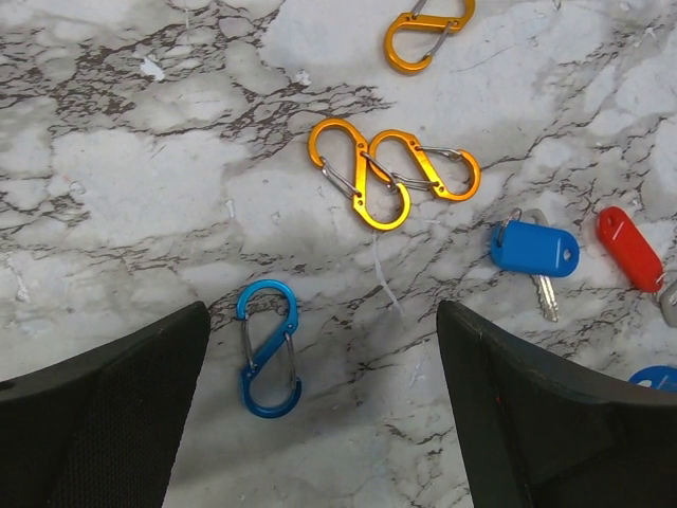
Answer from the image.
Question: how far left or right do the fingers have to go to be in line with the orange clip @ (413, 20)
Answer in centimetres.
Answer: Centering the tool tip on the orange clip @ (413, 20) calls for a sideways translation of 3.7 centimeters to the right.

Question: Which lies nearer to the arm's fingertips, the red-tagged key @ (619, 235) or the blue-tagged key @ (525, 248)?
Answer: Of the blue-tagged key @ (525, 248) and the red-tagged key @ (619, 235), the fingertips are closer to the blue-tagged key.

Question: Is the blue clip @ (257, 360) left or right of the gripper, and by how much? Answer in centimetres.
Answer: Compared with the fingertips, the blue clip @ (257, 360) sits off to the side by 2.5 centimeters to the left.

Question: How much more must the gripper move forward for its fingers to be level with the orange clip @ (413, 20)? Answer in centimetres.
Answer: Along the tool axis, the orange clip @ (413, 20) sits beyond the tool tip by 10.3 centimeters.

